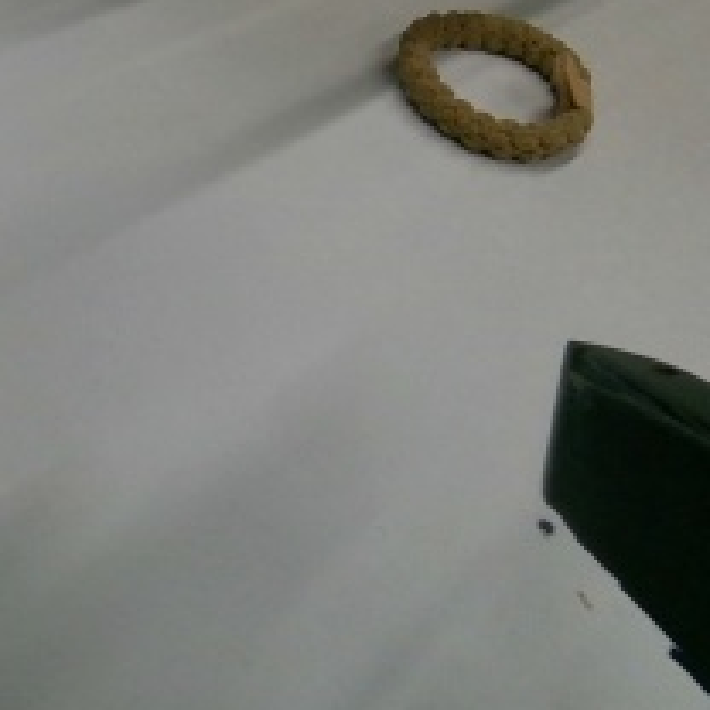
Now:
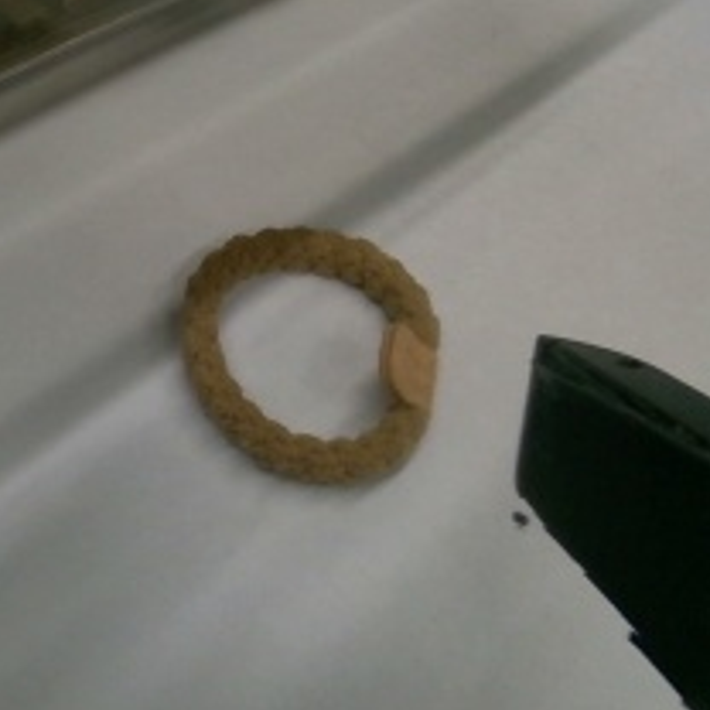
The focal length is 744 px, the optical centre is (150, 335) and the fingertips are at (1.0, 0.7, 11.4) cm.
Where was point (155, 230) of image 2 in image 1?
[362, 19]
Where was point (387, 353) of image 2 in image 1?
[560, 72]
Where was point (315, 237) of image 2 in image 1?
[488, 19]
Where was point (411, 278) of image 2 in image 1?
[564, 45]
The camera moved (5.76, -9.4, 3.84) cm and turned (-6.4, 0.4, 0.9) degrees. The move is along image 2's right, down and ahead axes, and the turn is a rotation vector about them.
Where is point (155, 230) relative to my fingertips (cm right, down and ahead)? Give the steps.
Match in image 1: (362, 19)
Lens distortion: small
Without the rotation = (362, 19) rotated by (6.4, -0.4, -0.9) degrees = (362, -87)
Shift in y = -87 − 230 = -317 px
Pixels from centre = -87 − 335 = -422 px
Depth = (focal length × move down − pixels from centre × move ahead) / shift = (744 × (-9.4) − (-422) × 3.84) / (-317) = (-6993.6 − (-1620.48)) / (-317) = -5373.12 / (-317) = 16.9 cm
Right of the camera = (x − centre x) × depth / focal length = (155 − 150) × 16.9 / 744 = 0.1 cm
Down from the camera = (y − centre y) × depth / focal length = (230 − 335) × 16.9 / 744 = -2.4 cm
Offset = (right, down, depth) − fingertips = (0.1, -2.4, 16.9) − (1.0, 0.7, 11.4) = (-0.9, -3.1, 5.5) cm
Between the fingers? no
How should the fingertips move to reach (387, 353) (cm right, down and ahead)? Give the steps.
Match in image 1: (560, 72)
Lens distortion: small
Without the rotation = (560, 72) rotated by (6.4, -0.4, -0.9) degrees = (568, -31)
Shift in y = -31 − 353 = -384 px
Pixels from centre = -31 − 335 = -366 px
Depth = (focal length × move down − pixels from centre × move ahead) / shift = (744 × (-9.4) − (-366) × 3.84) / (-384) = (-6993.6 − (-1405.44)) / (-384) = -5588.16 / (-384) = 14.6 cm
Right of the camera = (x − centre x) × depth / focal length = (387 − 150) × 14.6 / 744 = 4.7 cm
Down from the camera = (y − centre y) × depth / focal length = (353 − 335) × 14.6 / 744 = 0.4 cm
Offset = (right, down, depth) − fingertips = (4.7, 0.4, 14.6) − (1.0, 0.7, 11.4) = (3.7, -0.3, 3.2) cm
Between the fingers? no
